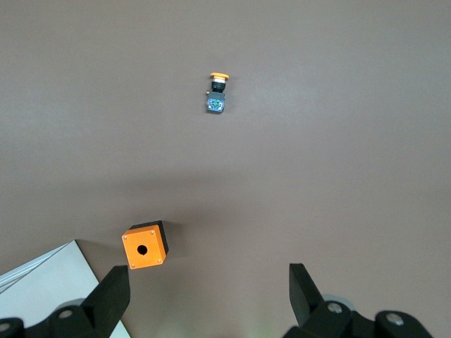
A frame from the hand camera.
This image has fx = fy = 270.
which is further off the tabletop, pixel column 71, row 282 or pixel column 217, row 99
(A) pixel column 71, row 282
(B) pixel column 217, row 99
A
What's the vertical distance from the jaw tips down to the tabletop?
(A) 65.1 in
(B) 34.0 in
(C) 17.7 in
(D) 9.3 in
C
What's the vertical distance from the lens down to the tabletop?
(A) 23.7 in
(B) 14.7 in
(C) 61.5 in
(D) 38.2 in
A
